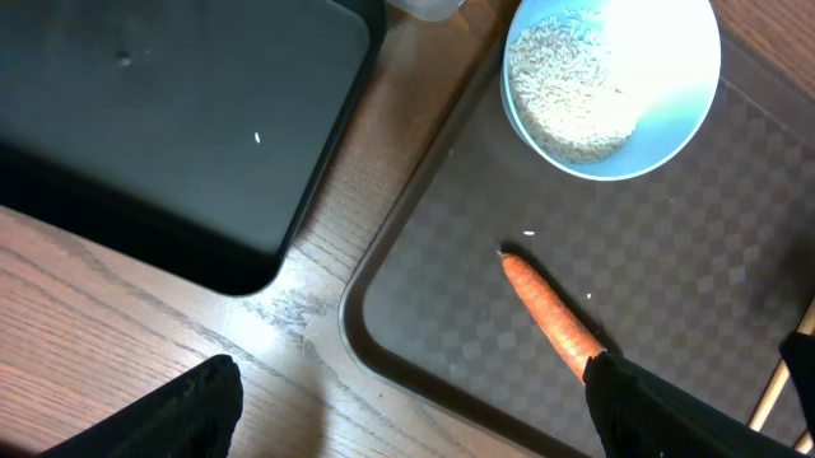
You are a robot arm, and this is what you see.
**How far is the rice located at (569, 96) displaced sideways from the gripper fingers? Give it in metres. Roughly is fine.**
0.10 m right, approximately.

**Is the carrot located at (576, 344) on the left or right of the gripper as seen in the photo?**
Pretty sure it's right.

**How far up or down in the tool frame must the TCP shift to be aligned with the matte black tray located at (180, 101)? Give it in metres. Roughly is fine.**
Shift 0.03 m up.

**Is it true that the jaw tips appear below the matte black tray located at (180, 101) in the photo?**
Yep.

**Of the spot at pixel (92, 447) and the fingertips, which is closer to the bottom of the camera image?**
The spot at pixel (92, 447) is closer to the bottom edge than the fingertips.

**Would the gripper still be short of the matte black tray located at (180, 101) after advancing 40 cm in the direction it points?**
nope

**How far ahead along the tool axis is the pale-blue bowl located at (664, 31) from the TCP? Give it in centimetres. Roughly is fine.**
Around 19 cm to go.

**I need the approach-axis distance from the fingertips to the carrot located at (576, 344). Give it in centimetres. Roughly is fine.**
14 cm forward.

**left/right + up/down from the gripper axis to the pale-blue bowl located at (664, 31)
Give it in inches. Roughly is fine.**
Move the gripper 6 in right and 3 in up.

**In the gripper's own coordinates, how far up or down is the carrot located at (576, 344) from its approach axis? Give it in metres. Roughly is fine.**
In the gripper frame, the vertical correction needed to align with the carrot located at (576, 344) is 0.11 m down.

